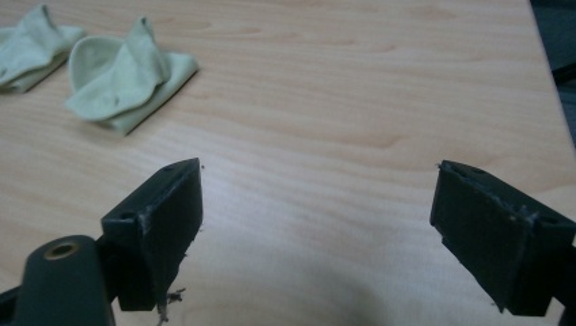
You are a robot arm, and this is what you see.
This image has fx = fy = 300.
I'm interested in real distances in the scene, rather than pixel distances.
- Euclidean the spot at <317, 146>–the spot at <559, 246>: 12.7 centimeters
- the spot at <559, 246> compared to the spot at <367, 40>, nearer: the spot at <559, 246>
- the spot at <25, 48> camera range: 24.4 centimeters
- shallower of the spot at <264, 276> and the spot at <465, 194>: the spot at <465, 194>
